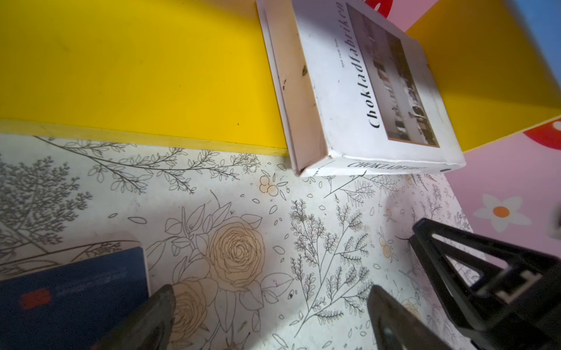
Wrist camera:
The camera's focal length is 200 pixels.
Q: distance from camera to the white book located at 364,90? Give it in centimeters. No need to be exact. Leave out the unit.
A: 17
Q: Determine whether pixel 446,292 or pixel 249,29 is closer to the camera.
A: pixel 446,292
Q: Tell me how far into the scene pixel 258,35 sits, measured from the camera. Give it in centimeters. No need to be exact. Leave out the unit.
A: 18
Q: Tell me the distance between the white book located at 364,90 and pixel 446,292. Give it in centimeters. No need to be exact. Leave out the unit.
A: 16
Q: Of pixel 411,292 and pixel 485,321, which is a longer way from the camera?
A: pixel 411,292
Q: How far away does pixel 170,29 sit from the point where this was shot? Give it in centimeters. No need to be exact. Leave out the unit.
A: 14
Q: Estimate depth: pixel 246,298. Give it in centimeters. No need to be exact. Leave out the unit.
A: 12
